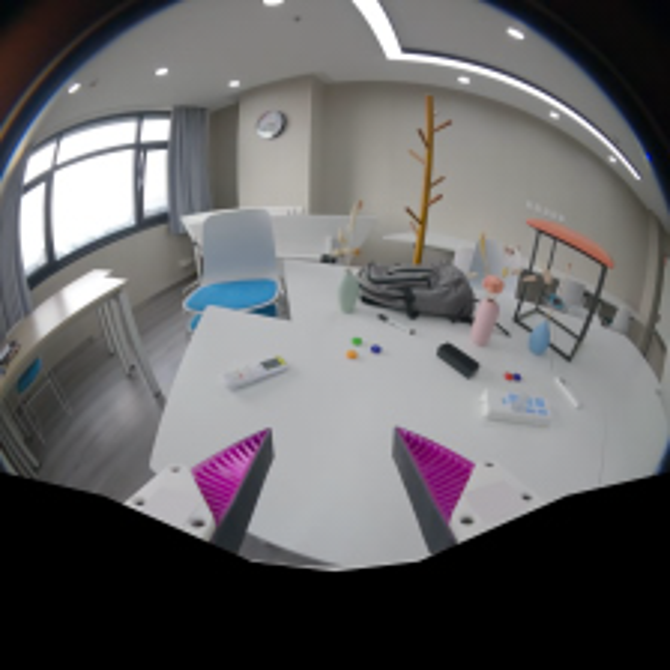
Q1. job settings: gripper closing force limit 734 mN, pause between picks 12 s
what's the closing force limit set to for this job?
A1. the closing force limit is 734 mN.

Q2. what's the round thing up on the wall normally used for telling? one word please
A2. time

Q3. Depth reading at the wooden branch stand at (429, 180) in centimeters? Digits only.
A3. 118.2

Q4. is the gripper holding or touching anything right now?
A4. no, its jaws are open and there's nothing between them.

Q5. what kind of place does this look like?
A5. an office or classroom-type room

